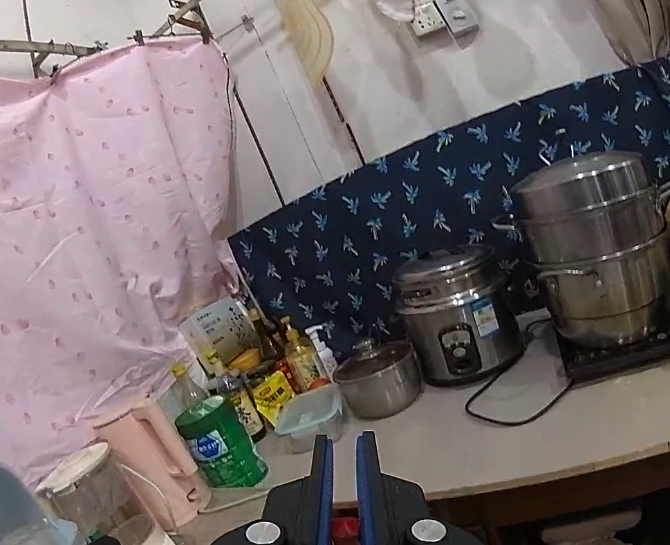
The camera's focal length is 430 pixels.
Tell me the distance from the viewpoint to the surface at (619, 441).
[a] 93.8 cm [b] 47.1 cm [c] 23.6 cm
b
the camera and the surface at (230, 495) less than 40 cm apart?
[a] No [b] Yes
a
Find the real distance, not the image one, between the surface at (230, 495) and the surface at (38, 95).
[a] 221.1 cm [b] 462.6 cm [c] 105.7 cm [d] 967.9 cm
c
